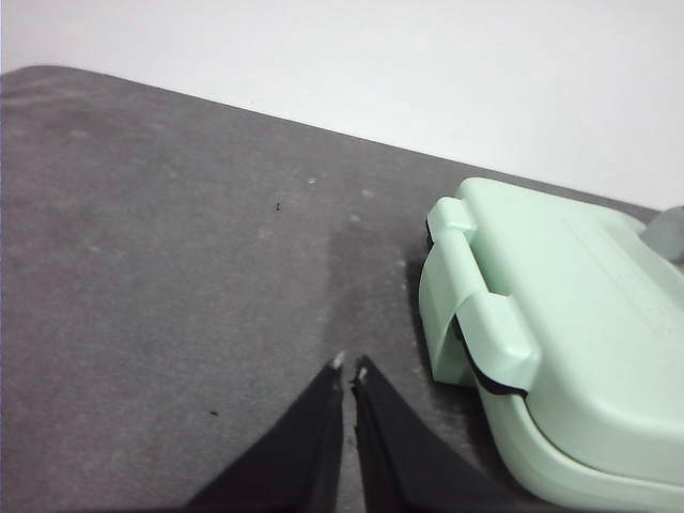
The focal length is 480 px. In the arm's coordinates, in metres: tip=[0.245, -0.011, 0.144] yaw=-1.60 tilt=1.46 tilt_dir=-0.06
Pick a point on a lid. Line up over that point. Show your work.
Lid: pixel (569, 309)
Going straight down, the gripper lands: below the image
Offset right in the image ≈ 0.124 m
Offset up in the image ≈ 0.118 m
Image right, in the arm's axes = (cos(yaw), sin(yaw)) = (cos(-1.60), sin(-1.60)) = (-0.029, -1.000)
Image up, in the arm's axes = (-sin(yaw), cos(yaw)) = (1.000, -0.029)
Move = offset right × image right + offset up × image up = 0.124 × (-0.029, -1.000) + 0.118 × (1.000, -0.029) = (0.114, -0.127) m
New position = tip + move = (0.245, -0.011) + (0.114, -0.127) = (0.359, -0.138) m
Distance to move = √(0.114² + (-0.127)²) = 0.171 m
Lined up already (within 0.02 m)? 0.171 ≥ 0.02, so no
